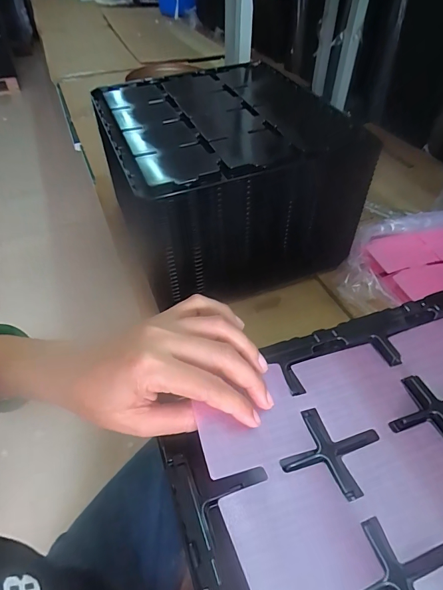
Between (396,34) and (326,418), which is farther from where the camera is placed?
(396,34)

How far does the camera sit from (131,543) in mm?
494

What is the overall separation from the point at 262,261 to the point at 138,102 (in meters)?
0.337

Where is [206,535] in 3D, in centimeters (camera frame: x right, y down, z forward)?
(-1.0, 16.0, 25.1)

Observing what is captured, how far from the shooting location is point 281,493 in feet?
0.810

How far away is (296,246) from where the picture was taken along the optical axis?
0.575 m

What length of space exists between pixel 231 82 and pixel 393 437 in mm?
696

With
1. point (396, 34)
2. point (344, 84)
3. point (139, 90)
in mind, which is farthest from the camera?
point (344, 84)

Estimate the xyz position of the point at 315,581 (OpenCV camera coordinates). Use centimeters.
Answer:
(5.3, 16.2, 21.4)

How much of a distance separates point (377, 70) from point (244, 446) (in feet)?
3.387

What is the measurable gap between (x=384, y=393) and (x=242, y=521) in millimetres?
167

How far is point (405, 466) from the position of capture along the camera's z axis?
0.282 metres

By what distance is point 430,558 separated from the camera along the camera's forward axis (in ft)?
0.805

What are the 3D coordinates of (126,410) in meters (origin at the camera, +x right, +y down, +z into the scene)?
(-0.064, 0.077, 0.252)

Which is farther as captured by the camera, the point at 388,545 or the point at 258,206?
the point at 258,206

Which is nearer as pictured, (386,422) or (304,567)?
(304,567)

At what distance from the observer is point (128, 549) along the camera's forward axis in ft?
1.610

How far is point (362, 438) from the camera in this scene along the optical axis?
29.4 cm

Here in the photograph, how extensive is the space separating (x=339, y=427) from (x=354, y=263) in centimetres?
36.9

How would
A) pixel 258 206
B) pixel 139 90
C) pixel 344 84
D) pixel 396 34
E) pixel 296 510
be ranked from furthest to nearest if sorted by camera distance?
pixel 344 84
pixel 396 34
pixel 139 90
pixel 258 206
pixel 296 510

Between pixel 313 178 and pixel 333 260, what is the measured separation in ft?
0.549

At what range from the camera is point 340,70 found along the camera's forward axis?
0.985 m

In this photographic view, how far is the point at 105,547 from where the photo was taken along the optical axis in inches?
19.67
